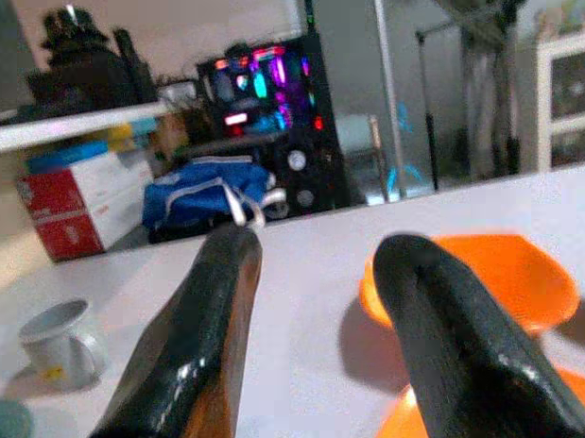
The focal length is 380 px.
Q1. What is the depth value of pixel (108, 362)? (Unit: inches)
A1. 17.3

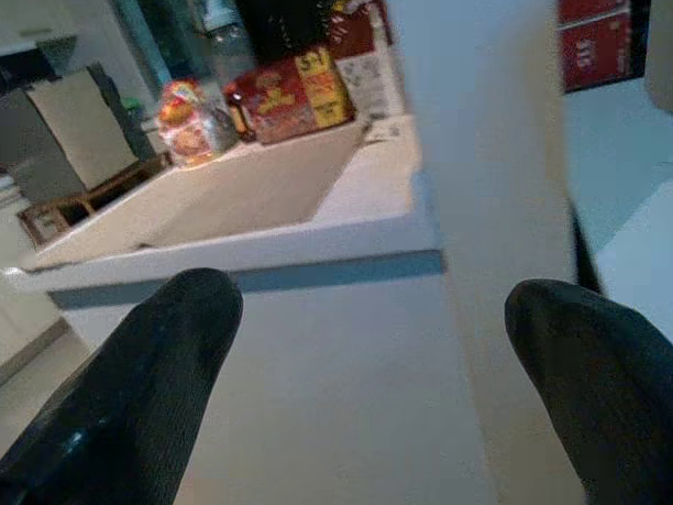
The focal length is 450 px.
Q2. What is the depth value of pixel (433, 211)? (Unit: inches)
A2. 13.2

